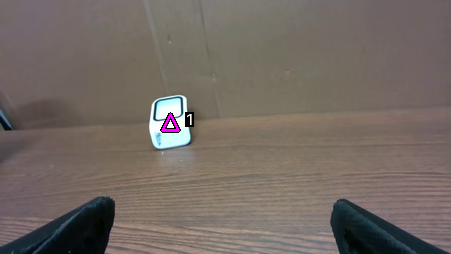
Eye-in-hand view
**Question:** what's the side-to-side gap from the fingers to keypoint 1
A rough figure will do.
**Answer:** left 12 centimeters

